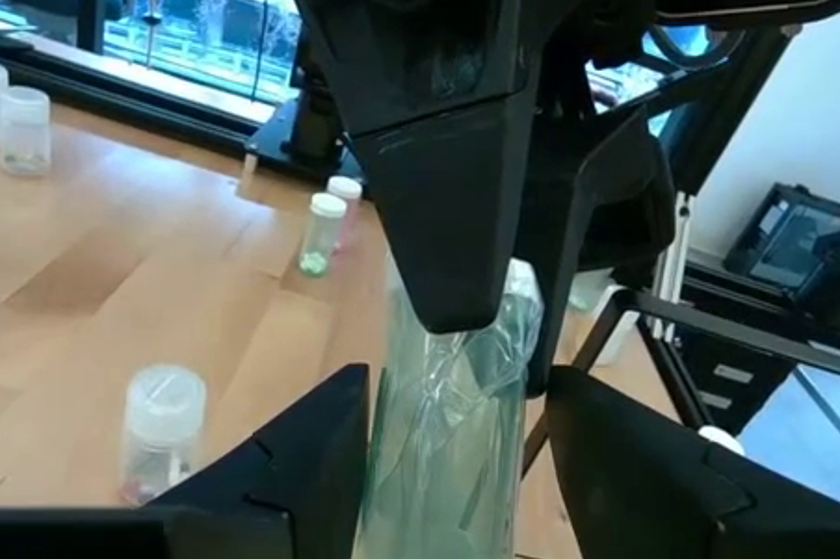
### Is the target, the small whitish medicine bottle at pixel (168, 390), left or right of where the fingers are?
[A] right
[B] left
B

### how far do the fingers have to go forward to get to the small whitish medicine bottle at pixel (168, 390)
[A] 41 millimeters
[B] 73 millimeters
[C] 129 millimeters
C

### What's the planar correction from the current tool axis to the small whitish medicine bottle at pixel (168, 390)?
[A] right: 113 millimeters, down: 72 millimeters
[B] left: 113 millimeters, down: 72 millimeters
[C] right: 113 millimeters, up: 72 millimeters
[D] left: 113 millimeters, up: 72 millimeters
B

